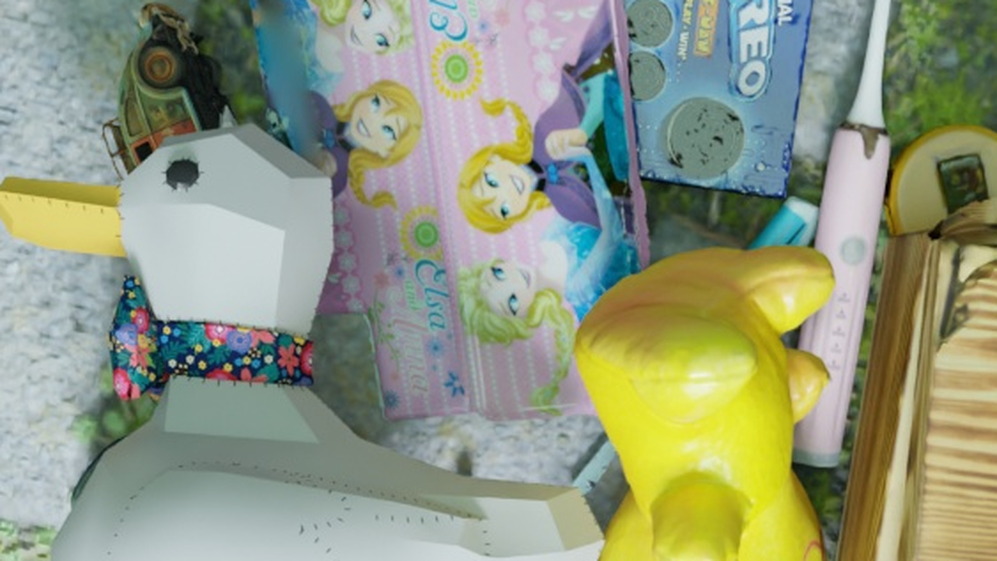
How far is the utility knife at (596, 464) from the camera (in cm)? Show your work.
Edge pixels: (813, 201), (577, 489)
True size across the view ≈ 16.1 cm
Apparent size = √((813 - 577)² + (489 - 201)²) = 372 px
Focal length ≈ 1620 px
Depth = focal length × true size / apparent size = 1620 × 16.1 / 372 = 70.1 cm
